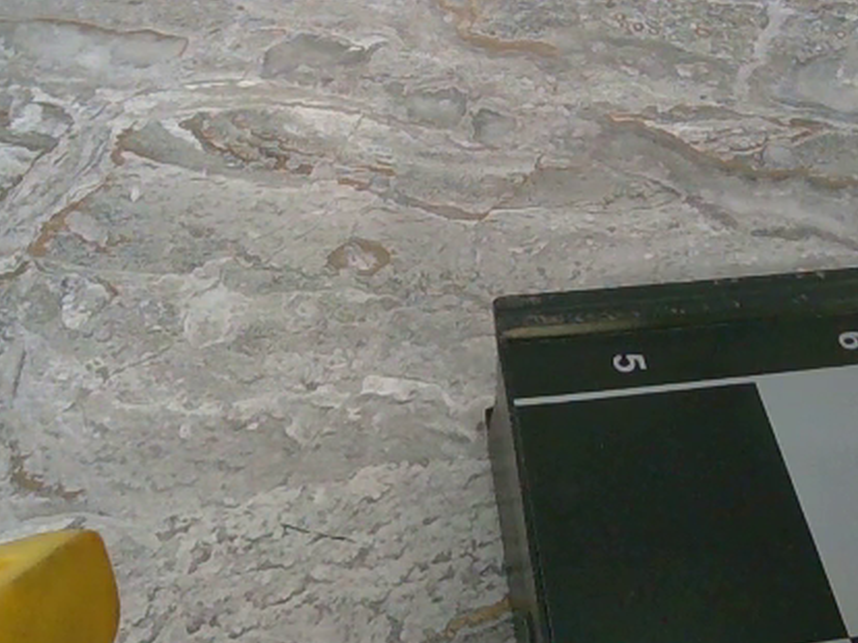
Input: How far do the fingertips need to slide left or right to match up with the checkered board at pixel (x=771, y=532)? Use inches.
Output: About 1.5 in right, I think.
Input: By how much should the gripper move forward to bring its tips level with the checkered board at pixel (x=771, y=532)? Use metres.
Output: I'd say 0.019 m.
